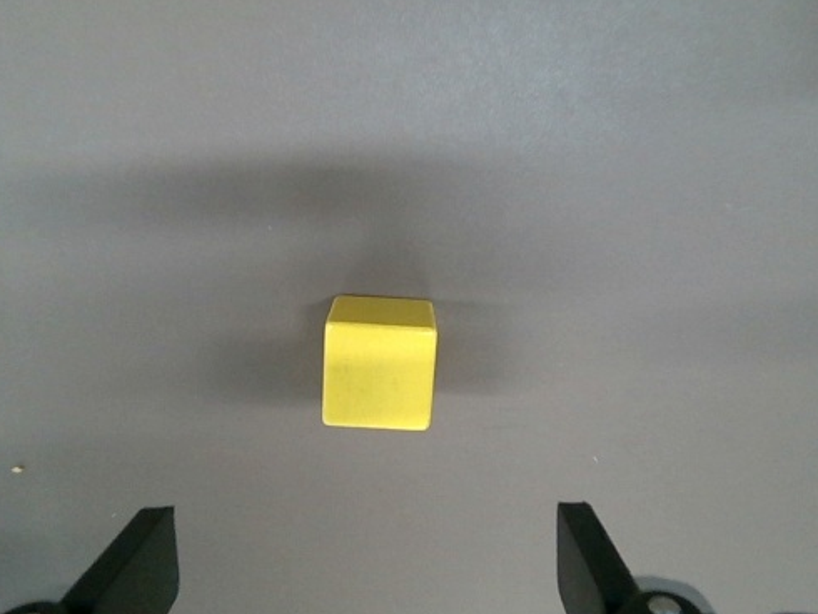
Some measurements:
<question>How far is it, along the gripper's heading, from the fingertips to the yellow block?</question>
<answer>5.2 in</answer>
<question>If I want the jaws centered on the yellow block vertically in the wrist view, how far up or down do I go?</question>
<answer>up by 0.7 in</answer>
